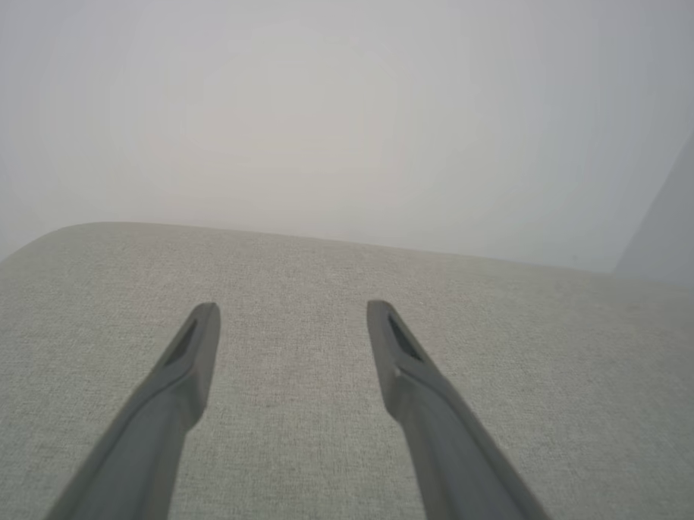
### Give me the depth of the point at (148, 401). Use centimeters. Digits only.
6.9

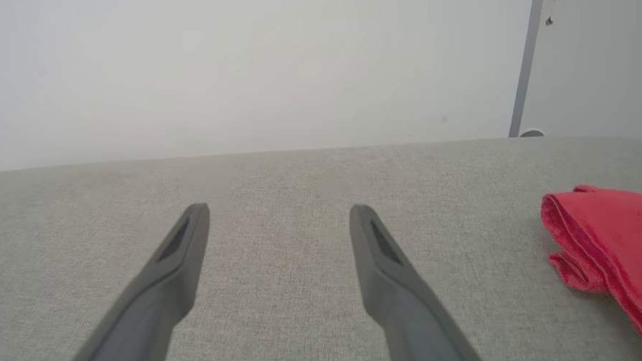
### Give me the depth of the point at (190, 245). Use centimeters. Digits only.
8.7

